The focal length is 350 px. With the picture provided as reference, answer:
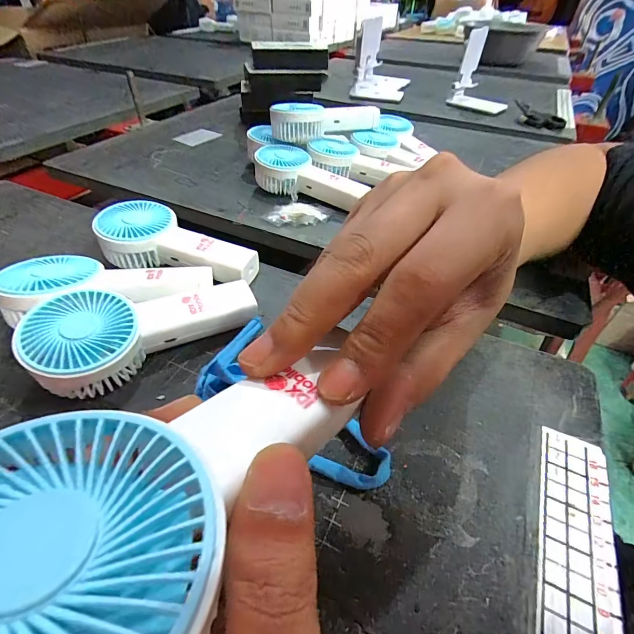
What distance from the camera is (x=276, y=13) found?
116.0 centimetres

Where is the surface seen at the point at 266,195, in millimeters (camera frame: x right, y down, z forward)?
(-58, -140, 405)

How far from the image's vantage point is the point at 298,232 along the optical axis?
0.357m

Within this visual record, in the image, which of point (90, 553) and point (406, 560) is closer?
point (90, 553)

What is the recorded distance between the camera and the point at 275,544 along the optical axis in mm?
77

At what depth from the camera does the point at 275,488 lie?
3.24 inches

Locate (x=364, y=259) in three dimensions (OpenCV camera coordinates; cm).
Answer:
(1.5, -1.9, 11.4)

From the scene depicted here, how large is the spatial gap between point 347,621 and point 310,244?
28.1 centimetres

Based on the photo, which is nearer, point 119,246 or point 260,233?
point 119,246

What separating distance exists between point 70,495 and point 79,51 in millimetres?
1503

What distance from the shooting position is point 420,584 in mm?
155

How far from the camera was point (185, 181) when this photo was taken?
437 mm

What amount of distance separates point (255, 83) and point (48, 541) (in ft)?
2.075

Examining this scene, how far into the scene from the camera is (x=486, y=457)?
0.646ft

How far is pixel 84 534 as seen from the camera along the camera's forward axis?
6.5 centimetres

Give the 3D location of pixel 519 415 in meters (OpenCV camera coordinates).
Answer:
(0.125, 0.061, 0.217)

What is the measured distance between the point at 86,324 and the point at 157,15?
162.9 cm

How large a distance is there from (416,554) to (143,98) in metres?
0.969

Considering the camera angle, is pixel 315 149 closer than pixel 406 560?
No

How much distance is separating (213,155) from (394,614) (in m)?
0.526

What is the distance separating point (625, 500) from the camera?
967 mm

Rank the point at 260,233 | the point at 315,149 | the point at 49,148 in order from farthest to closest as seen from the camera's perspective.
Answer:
the point at 49,148
the point at 315,149
the point at 260,233

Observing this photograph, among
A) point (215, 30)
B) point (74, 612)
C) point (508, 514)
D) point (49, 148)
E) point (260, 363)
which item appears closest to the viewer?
point (74, 612)
